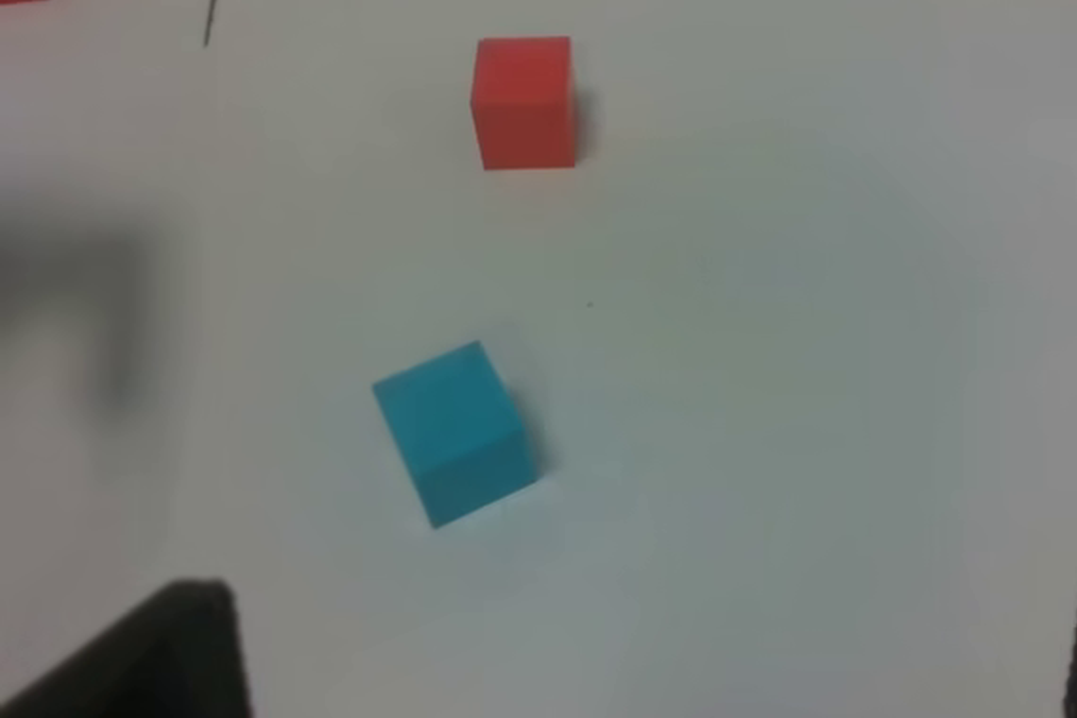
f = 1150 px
Which one's nearer, the blue block near (450,414) or the red block near (522,99)? the blue block
How wide is the red block near (522,99) where the fingers would close on it, in millimeters? No need to be exact. Spell it out. forty-two millimetres
Find the real distance, not the image one, between the blue block near (450,414) and the red block near (522,99). In millimeters, please. No need to be exact. Spell it out. one hundred fifty-five millimetres
The blue block near (450,414): how wide, in millimeters? No need to be exact. Spell it out. thirty-nine millimetres
